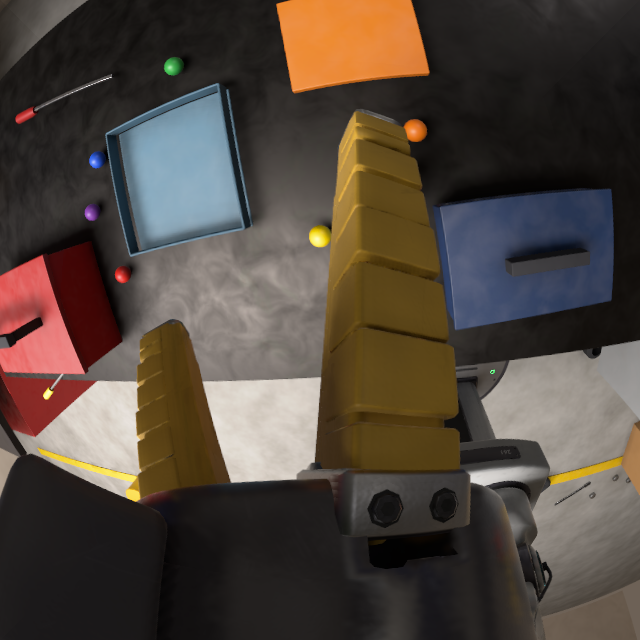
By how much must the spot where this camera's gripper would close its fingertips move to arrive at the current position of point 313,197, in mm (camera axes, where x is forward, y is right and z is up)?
(307, -4, 165)

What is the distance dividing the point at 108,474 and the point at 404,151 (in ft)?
10.94

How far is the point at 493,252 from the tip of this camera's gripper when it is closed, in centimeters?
33.0

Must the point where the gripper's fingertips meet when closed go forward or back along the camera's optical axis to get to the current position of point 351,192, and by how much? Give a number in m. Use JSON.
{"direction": "back", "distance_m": 0.076}

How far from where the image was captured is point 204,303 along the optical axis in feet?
1.78

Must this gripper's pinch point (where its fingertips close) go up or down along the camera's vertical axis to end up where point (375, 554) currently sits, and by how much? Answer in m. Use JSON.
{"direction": "down", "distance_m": 0.055}

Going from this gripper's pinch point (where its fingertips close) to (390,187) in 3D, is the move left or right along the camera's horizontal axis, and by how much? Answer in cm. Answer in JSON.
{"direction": "right", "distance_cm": 2.0}

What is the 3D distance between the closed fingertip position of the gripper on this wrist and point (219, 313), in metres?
0.44

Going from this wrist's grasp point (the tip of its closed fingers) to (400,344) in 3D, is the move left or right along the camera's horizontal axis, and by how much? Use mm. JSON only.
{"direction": "right", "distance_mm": 17}

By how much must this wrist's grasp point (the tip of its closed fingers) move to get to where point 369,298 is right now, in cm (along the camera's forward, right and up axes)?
(-9.1, 1.3, -0.6)

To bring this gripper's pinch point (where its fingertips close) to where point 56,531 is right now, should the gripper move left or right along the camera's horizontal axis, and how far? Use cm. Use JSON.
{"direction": "left", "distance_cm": 2.3}

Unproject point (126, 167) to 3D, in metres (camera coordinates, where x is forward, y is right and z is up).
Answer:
(0.459, -0.333, 0.263)

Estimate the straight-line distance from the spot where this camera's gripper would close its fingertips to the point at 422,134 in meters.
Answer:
0.35

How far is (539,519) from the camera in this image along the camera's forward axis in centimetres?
181.5

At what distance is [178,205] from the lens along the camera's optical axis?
476 mm

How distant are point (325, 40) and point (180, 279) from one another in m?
0.44

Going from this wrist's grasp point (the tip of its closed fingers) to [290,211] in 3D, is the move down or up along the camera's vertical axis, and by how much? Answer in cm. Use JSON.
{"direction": "up", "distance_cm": 14.8}

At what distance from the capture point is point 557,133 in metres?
0.34

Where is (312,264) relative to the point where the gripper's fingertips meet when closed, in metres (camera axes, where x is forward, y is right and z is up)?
(0.347, -0.006, 0.073)

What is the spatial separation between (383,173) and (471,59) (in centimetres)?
46.7
